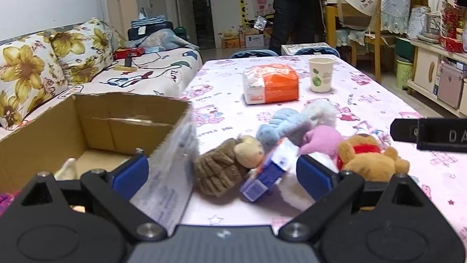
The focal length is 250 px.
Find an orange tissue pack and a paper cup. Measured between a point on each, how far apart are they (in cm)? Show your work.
Orange tissue pack: pixel (271, 84), depth ≈ 51.2 cm
Paper cup: pixel (320, 74), depth ≈ 54.1 cm
Difference in the image plane ≈ 12.6 cm
Depth difference = 54.1 - 51.2 = 2.9 cm
Total distance = sqrt(difference in the image plane^2 + depth difference^2) = sqrt(12.6^2 + 2.9^2) = 12.9 cm
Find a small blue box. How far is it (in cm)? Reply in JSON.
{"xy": [266, 173], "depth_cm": 23.6}
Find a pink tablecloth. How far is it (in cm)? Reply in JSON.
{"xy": [374, 95], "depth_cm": 50.0}
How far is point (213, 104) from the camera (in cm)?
56.2
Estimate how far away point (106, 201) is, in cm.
7.6
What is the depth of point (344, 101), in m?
0.493
